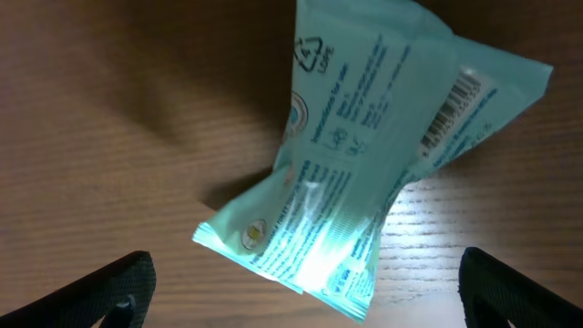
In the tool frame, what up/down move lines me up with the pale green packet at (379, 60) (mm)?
62 mm up
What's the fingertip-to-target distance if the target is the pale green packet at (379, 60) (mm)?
about 68 mm
